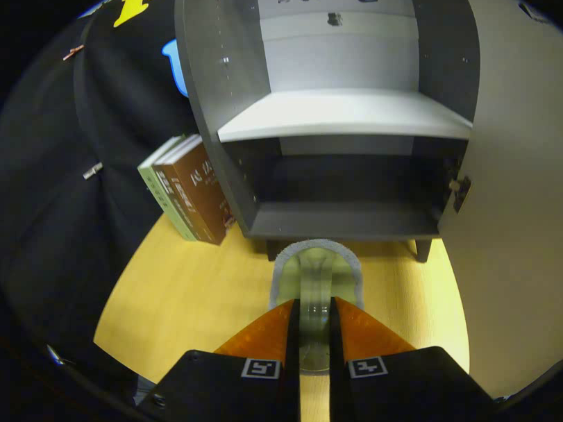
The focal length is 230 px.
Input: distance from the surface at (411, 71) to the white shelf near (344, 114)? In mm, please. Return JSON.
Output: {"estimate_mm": 297}
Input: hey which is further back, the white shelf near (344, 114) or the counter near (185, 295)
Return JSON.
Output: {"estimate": "counter"}
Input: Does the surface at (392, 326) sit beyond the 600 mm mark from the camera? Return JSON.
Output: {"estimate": false}
